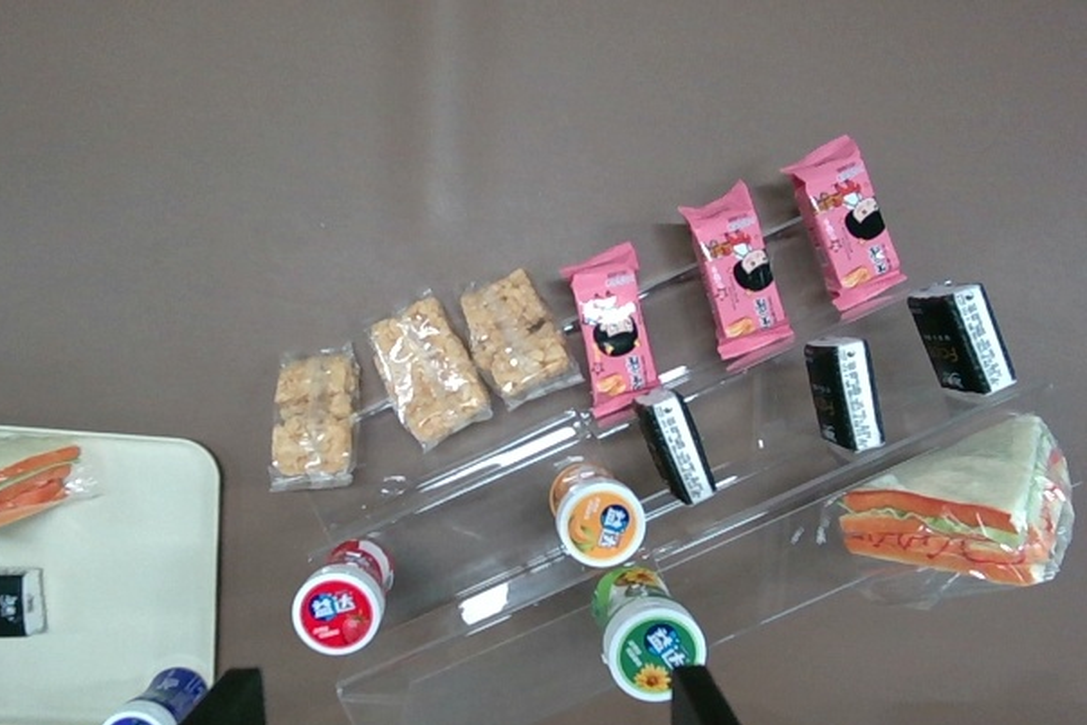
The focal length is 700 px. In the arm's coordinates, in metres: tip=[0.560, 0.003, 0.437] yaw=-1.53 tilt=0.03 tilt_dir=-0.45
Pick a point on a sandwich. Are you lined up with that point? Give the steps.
Sandwich: at (981, 505)
Going straight down, the gripper lands at: (502, 444)
Offset right in the picture ≈ 0.260 m
Offset up in the picture ≈ -0.011 m
Picture right, in the arm's axes = (cos(yaw), sin(yaw)) = (cos(-1.53), sin(-1.53)) = (0.041, -0.999)
Picture up, in the arm's axes = (-sin(yaw), cos(yaw)) = (0.999, 0.041)
Move = offset right * picture right + offset up * picture up = 0.260 * (0.041, -0.999) + (-0.011) * (0.999, 0.041) = (0.000, -0.260) m
New position = tip + move = (0.560, 0.003) + (0.000, -0.260) = (0.560, -0.257) m
Length of the move = sqrt(0.000^2 + (-0.260)^2) = 0.260 m
Lined up (within 0.02 m)? 0.260 >= 0.02, so no
